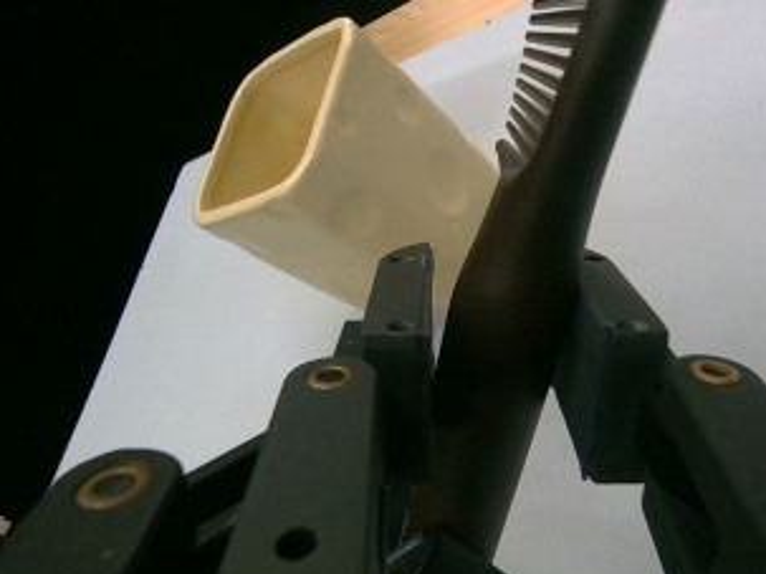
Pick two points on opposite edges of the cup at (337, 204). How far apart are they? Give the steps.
True size ≈ 9.7 cm
Opposite edges: (300, 279), (403, 74)
Size in pixels = √((403 - 300)² + (279 - 74)²) = 229 px
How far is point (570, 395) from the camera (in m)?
0.092
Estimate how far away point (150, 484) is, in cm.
6.1
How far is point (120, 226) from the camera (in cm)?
103.5
